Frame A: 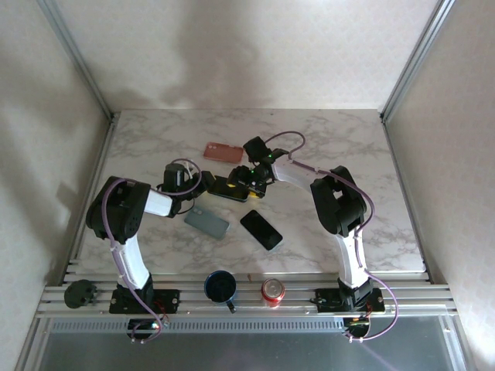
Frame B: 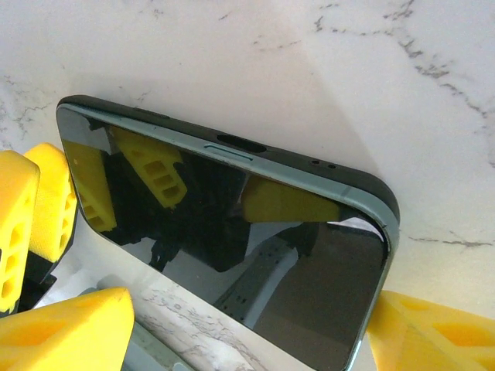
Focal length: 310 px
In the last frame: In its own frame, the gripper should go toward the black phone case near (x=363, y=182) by 30 mm right and 39 mm up.
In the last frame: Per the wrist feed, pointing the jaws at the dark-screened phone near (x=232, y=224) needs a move up.
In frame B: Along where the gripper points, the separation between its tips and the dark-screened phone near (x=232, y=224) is 15 mm.
